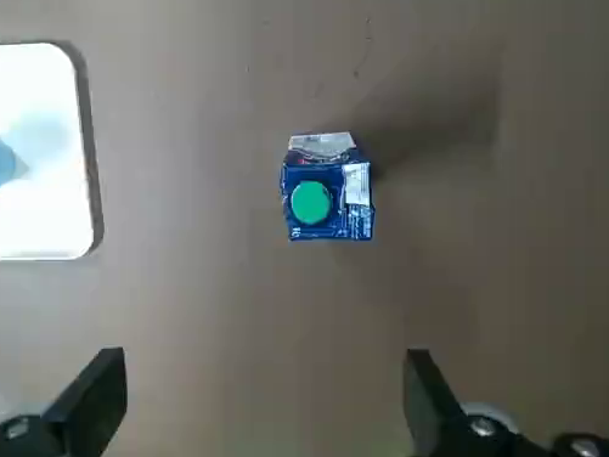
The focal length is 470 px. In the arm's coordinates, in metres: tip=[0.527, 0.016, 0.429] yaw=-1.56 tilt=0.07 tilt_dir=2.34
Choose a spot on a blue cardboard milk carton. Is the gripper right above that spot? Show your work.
Blue cardboard milk carton: pixel (323, 179)
Going straight down, the gripper lands at: (300, 209)
Error right in the picture: about 0.019 m
Error up in the picture: about 0.025 m
Picture right, in the arm's axes = (cos(yaw), sin(yaw)) = (cos(-1.56), sin(-1.56)) = (0.011, -1.000)
Picture up, in the arm's axes = (-sin(yaw), cos(yaw)) = (1.000, 0.011)
Move = error right * picture right + error up * picture up = 0.019 * (0.011, -1.000) + 0.025 * (1.000, 0.011) = (0.025, -0.019) m
New position = tip + move = (0.527, 0.016) + (0.025, -0.019) = (0.552, -0.003) m
Length of the move = sqrt(0.025^2 + (-0.019)^2) = 0.031 m
Lined up (within 0.02 m)? 0.031 >= 0.02, so no
